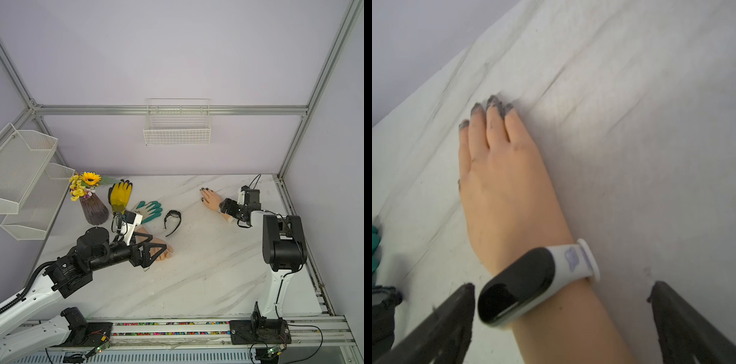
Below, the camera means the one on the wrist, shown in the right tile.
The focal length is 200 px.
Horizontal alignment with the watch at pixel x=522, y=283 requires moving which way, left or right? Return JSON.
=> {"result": "left"}
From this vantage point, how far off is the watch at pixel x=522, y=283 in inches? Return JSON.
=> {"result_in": 4}
